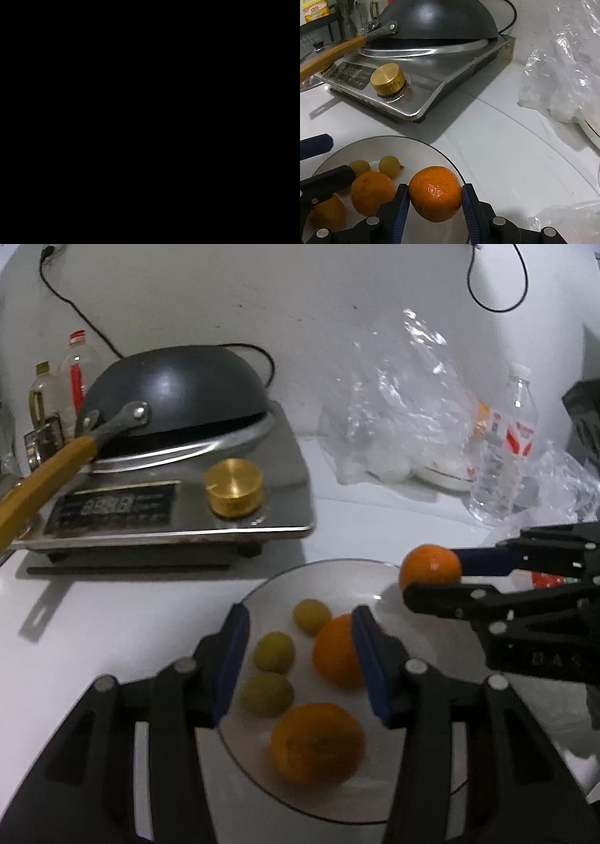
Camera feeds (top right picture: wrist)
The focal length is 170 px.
How far away from the viewer does the induction cooker seen at column 409, row 99 sit? Roughly 187 mm.
Estimate the distance from the camera to the point at column 322, row 234. Roughly 51 mm.
Which is at a greater distance from the camera, the point at column 345, row 159 or the point at column 352, row 141? The point at column 352, row 141.
Which sits closer to the camera, the point at column 399, row 212 or the point at column 406, row 21, in this frame? The point at column 399, row 212.
Where along the depth axis is the point at column 372, row 118, counting from the camera? Roughly 266 mm.
